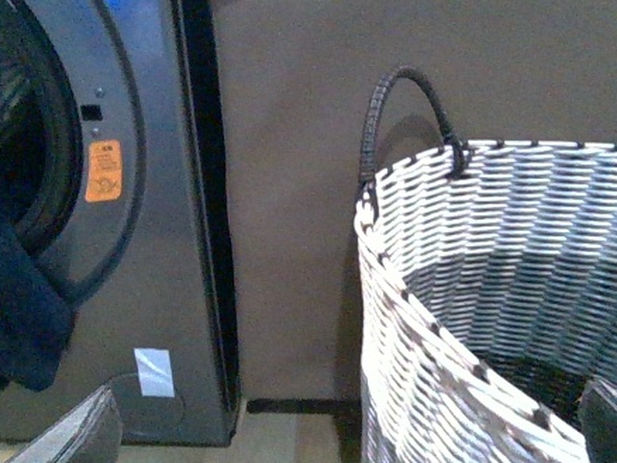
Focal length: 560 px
1. How far away from the viewer does point column 35, row 373 sit? In cm, please. Number only.
58.8
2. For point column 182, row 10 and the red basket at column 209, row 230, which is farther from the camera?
no red basket in view
3. distance from camera to point column 419, row 217? In cm, please. Number only.
51.9
4. I need to know if the white woven basket at column 503, row 334 is closer than 50 cm to the camera.
no
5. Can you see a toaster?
no
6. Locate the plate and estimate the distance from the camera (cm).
plate not visible
